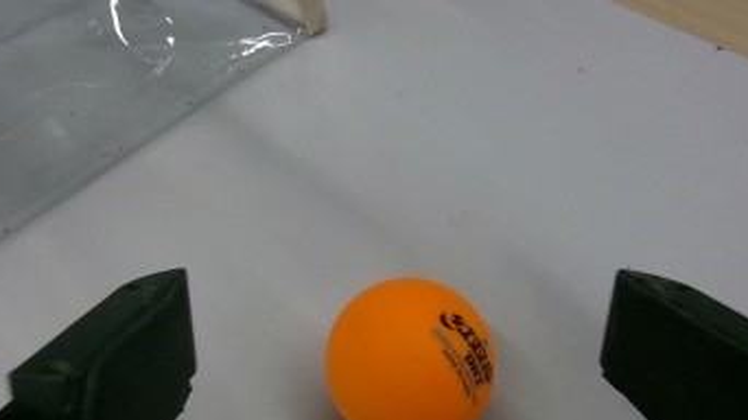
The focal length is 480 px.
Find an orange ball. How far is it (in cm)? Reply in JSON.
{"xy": [410, 364], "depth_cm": 9.6}
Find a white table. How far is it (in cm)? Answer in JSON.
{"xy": [574, 165], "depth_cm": 16.7}
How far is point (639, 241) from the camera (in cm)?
15.0
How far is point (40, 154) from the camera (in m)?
0.18
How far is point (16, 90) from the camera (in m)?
0.20
